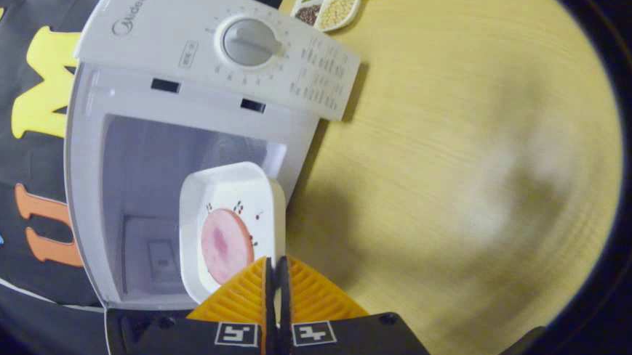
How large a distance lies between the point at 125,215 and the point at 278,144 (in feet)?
1.34

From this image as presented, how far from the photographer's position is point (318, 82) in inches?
7.30

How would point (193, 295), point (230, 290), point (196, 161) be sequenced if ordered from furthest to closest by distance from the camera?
point (196, 161)
point (193, 295)
point (230, 290)

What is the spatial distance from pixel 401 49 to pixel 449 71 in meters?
0.06

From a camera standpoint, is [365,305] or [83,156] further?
[365,305]

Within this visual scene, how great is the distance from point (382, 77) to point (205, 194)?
22.6 cm

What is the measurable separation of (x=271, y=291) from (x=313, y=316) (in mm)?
35

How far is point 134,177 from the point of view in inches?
14.00

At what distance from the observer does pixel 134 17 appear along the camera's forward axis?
2.97 inches

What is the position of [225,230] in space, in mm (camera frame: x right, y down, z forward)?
(-76, 53, 183)

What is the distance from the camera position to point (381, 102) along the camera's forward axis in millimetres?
212

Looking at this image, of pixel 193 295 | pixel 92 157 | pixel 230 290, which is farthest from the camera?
pixel 193 295

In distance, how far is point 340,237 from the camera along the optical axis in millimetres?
238

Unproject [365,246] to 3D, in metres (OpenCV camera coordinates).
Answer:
(0.050, 0.075, 0.215)

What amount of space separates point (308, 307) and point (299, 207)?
0.665ft

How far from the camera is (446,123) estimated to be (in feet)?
0.54

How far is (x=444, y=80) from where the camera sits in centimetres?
16.2

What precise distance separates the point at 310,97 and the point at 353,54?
72 mm

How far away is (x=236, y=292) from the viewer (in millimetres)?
96

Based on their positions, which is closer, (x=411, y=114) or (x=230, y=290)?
(x=230, y=290)

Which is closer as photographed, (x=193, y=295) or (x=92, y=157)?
(x=92, y=157)

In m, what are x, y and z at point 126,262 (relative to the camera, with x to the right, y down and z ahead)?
(-0.308, 0.175, 0.272)

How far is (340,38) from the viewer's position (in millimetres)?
249
